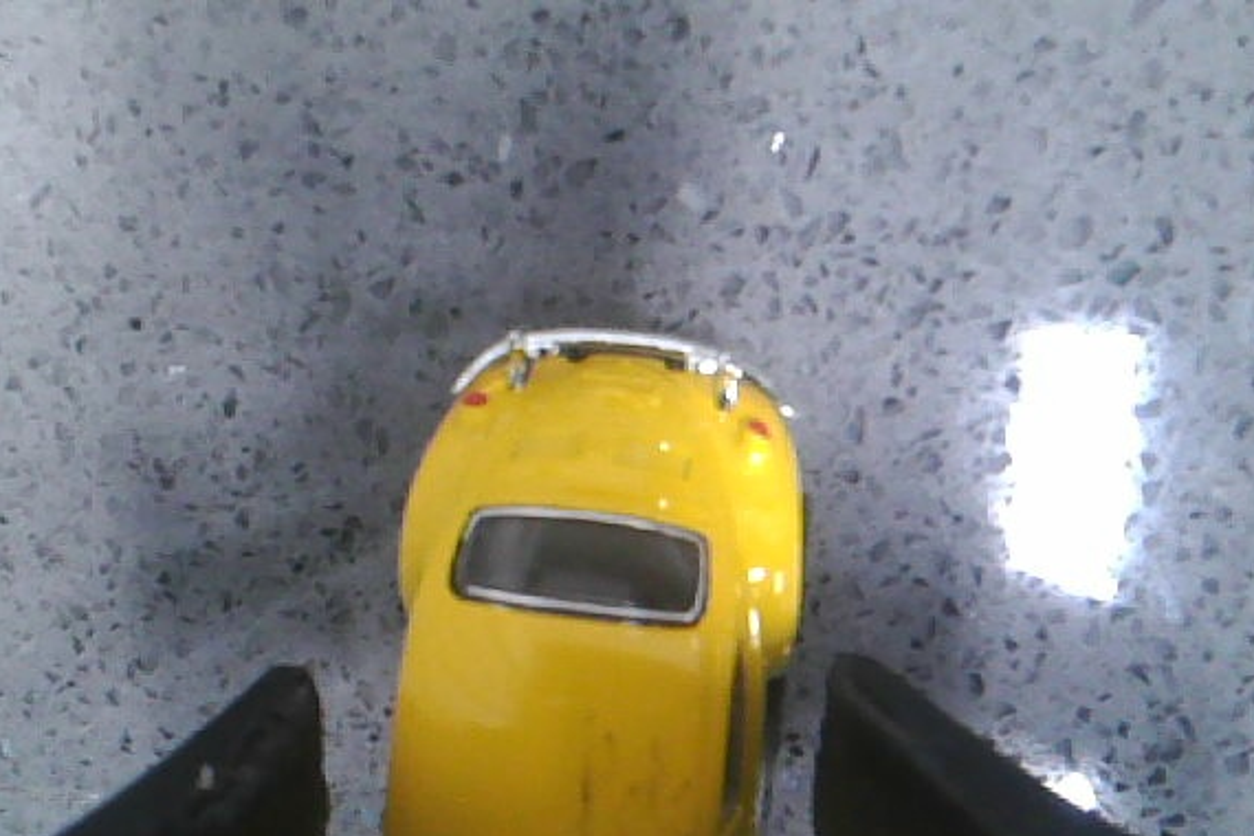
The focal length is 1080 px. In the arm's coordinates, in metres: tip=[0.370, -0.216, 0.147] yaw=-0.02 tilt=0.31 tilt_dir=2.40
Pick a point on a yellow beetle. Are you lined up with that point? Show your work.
Yellow beetle: pixel (599, 573)
Going straight down, the gripper lands at: (556, 792)
Offset right in the image ≈ 0.006 m
Offset up in the image ≈ 0.027 m
Image right, in the arm's axes = (cos(yaw), sin(yaw)) = (cos(-0.02), sin(-0.02)) = (1.000, -0.020)
Image up, in the arm's axes = (-sin(yaw), cos(yaw)) = (0.020, 1.000)
Move = offset right × image right + offset up × image up = 0.006 × (1.000, -0.020) + 0.027 × (0.020, 1.000) = (0.007, 0.027) m
New position = tip + move = (0.370, -0.216) + (0.007, 0.027) = (0.377, -0.189) m
Length of the move = √(0.007² + 0.027²) = 0.028 m
Lined up (within 0.02 m)? 0.028 ≥ 0.02, so no
